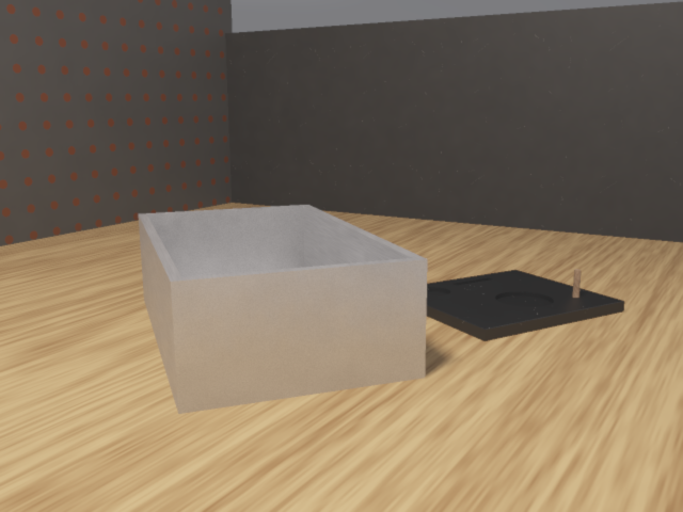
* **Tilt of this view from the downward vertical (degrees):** 78
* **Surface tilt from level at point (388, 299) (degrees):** 90
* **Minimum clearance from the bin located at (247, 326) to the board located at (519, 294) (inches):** 2.1
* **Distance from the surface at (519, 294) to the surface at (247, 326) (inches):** 12.8
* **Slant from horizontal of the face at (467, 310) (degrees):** 0
